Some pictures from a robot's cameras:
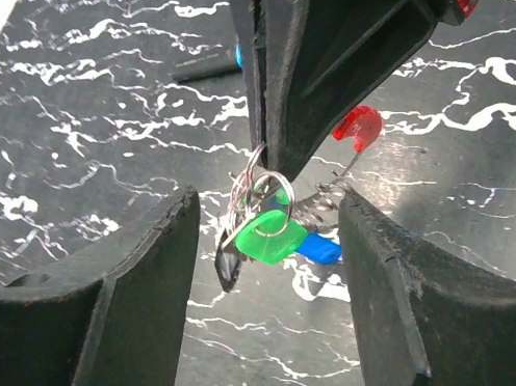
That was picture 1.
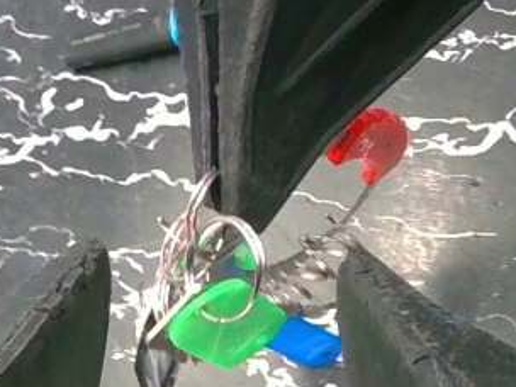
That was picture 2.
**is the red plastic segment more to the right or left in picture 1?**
right

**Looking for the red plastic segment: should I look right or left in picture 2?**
right

